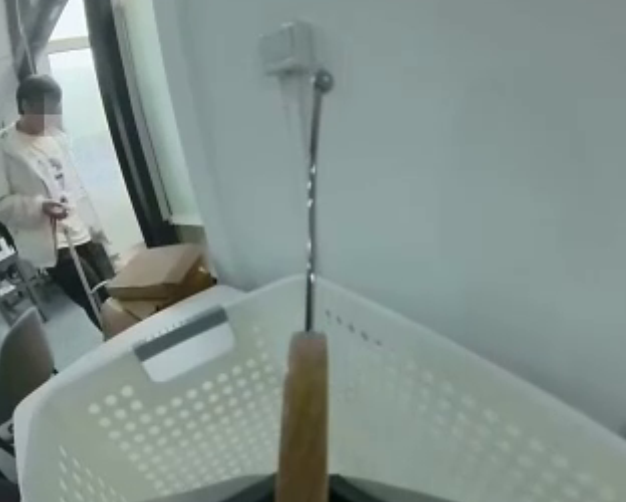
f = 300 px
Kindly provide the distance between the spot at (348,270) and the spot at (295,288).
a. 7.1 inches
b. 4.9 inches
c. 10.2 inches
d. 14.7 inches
d.
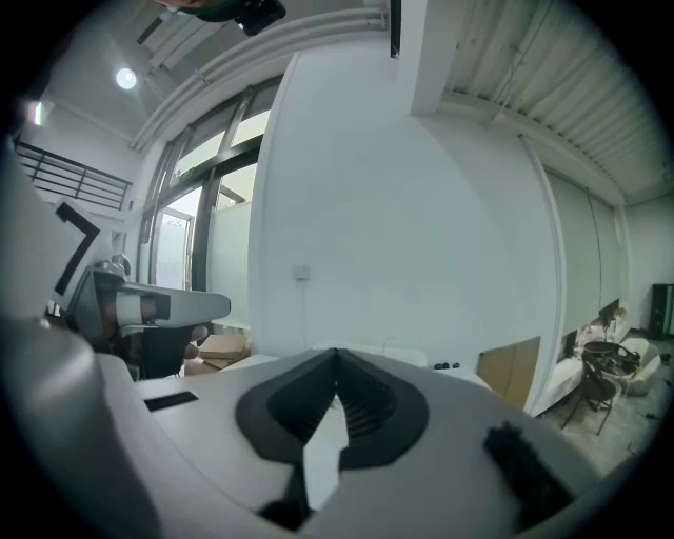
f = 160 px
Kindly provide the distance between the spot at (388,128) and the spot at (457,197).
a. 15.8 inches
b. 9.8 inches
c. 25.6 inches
c.
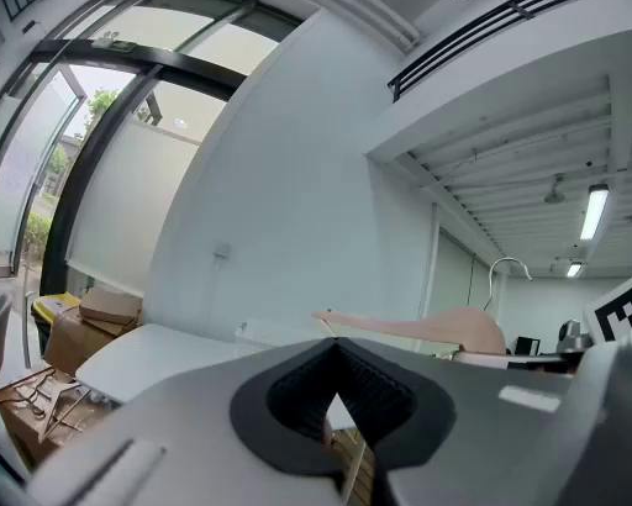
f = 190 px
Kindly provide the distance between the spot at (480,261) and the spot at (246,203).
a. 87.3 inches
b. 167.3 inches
b.
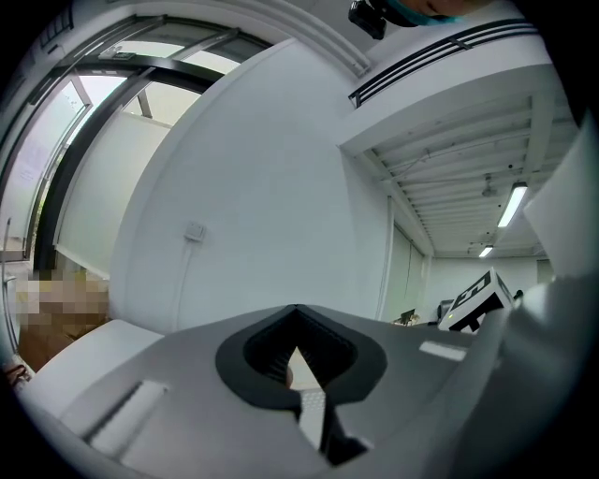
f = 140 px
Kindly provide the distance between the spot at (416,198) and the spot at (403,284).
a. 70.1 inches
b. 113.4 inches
a.
